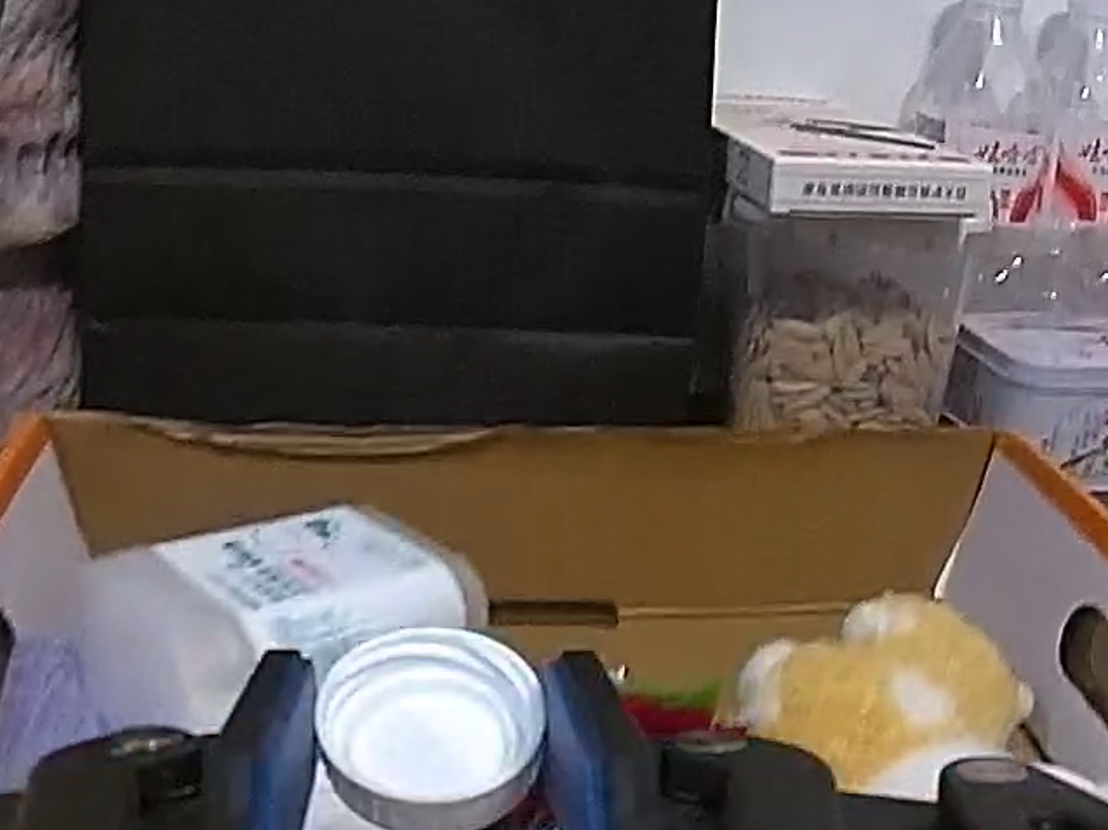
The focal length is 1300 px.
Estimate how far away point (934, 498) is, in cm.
42.5
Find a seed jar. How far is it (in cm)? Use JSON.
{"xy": [846, 310], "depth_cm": 52.9}
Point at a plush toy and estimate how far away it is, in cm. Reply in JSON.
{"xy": [881, 674], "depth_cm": 29.7}
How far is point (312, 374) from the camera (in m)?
0.538
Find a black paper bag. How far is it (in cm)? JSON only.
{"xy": [400, 49], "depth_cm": 49.9}
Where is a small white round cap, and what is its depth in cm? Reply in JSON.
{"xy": [428, 709], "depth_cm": 13.4}
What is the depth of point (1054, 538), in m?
0.375
